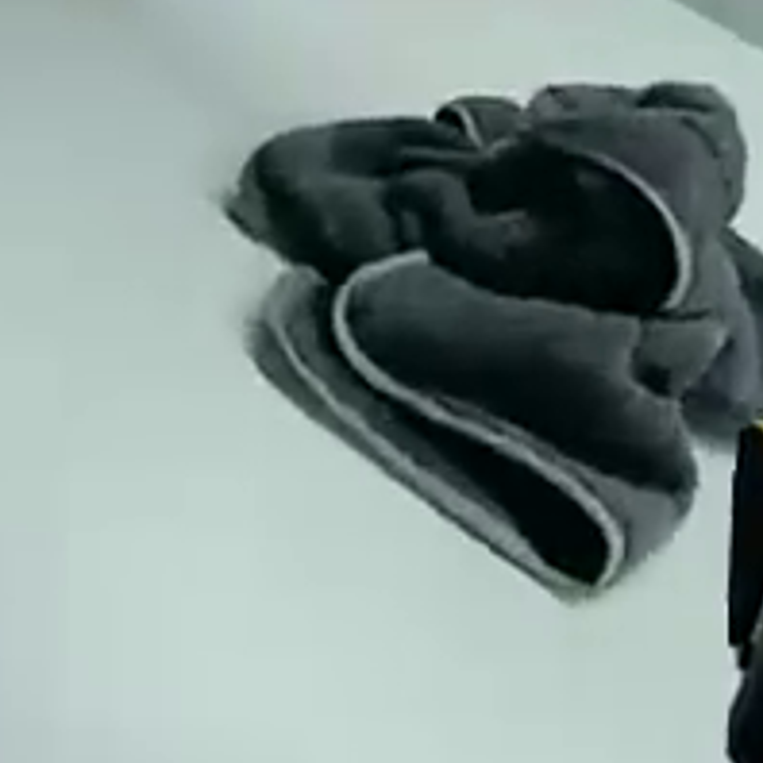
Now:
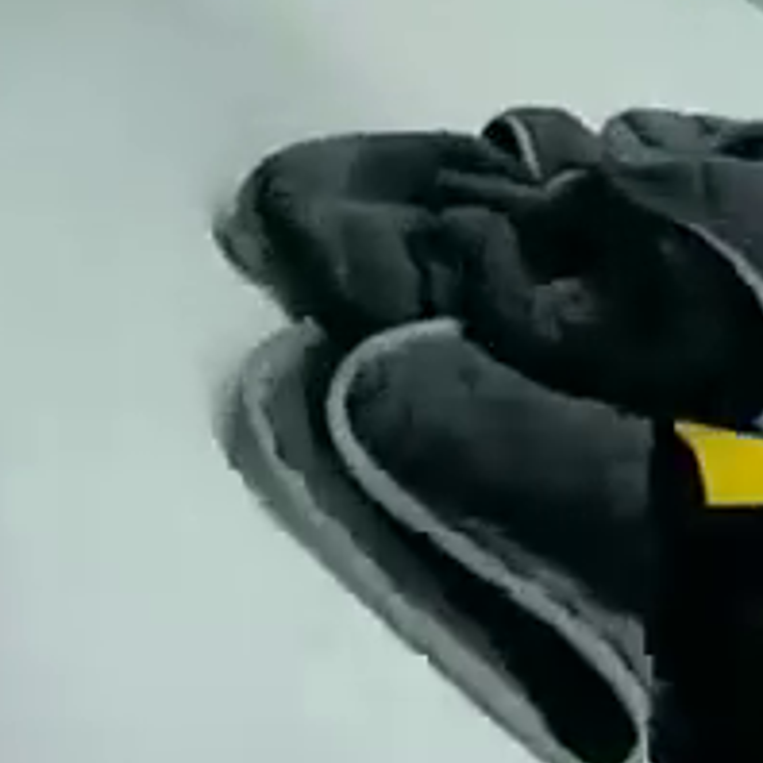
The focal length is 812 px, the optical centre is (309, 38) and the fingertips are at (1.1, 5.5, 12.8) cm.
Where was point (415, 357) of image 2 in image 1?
[395, 281]
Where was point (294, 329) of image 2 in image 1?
[296, 272]
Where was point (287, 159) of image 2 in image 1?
[276, 147]
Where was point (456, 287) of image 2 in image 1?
[423, 227]
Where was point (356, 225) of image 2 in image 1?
[339, 193]
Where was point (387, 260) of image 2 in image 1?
[366, 215]
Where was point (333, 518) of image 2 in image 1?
[345, 402]
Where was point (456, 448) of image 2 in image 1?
[432, 343]
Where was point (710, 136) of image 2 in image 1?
[619, 99]
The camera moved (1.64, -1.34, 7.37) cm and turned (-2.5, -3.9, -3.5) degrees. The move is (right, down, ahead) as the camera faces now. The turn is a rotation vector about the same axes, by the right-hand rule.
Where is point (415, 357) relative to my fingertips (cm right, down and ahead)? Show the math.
In image 1: (395, 281)
Lens distortion: too large to triangulate
Depth by eye ≈ 22.9 cm
Right of the camera ≈ 3.2 cm
Down from the camera ≈ 9.6 cm
Offset = (right, down, depth) - fingertips = (3.2, 9.6, 22.9) - (1.1, 5.5, 12.8) = (2.1, 4.1, 10.1) cm
Would the fingertips close on that exact spot? no
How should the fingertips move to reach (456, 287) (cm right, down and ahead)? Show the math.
In image 1: (423, 227)
Lens distortion: small
With the camera's turn undone = (423, 227) rotated by (2.5, 3.9, 3.5) degrees = (468, 200)
Disparity in y = 200 - 287 = -87 px
Pixels from centre = 200 - 38 = 162 px
Depth = (focal length * move down - pixels from centre * move ahead) / disparity = (812 * (-1.34) - 162 * 7.37) / (-87) = (-1088.08 - 1193.94) / (-87) = -2282.02 / (-87) = 26.2 cm
Right of the camera ≈ 5.0 cm
Down from the camera ≈ 8.4 cm
Offset = (right, down, depth) - fingertips = (5.0, 8.4, 26.2) - (1.1, 5.5, 12.8) = (3.9, 2.9, 13.4) cm
Would the fingertips close on that exact spot? no
